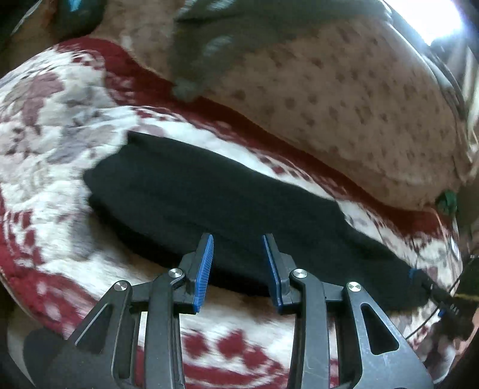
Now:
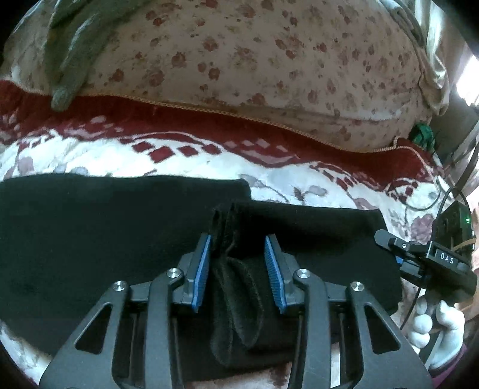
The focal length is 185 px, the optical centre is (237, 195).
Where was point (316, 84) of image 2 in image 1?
[374, 147]
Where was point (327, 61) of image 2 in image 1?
[386, 130]
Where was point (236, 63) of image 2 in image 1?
[326, 119]
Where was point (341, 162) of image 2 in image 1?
[378, 209]
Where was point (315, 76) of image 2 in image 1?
[375, 141]
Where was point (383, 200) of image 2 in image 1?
[401, 246]
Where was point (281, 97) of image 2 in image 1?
[350, 152]
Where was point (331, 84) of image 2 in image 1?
[384, 149]
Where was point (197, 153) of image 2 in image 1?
[298, 176]
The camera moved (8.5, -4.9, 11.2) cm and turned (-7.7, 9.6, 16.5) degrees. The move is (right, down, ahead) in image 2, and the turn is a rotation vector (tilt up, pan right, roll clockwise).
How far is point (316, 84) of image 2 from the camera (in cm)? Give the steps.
Same point in image 1: (374, 147)
Lens distortion: too large to triangulate
Estimated depth ~ 30.0 cm
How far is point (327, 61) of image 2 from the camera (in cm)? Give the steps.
Same point in image 1: (386, 130)
Lens distortion: too large to triangulate
Estimated depth ~ 29.2 cm
